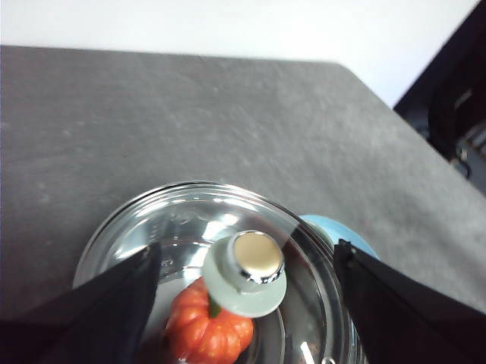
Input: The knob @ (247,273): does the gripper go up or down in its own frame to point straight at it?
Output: Down.
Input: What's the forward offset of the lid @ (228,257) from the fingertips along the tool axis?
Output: About 98 millimeters.
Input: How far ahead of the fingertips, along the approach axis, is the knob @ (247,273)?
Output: About 89 millimeters.
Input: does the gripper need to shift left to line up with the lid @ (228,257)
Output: Yep.
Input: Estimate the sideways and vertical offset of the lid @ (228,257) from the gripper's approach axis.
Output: Left by 14 millimeters, down by 65 millimeters.
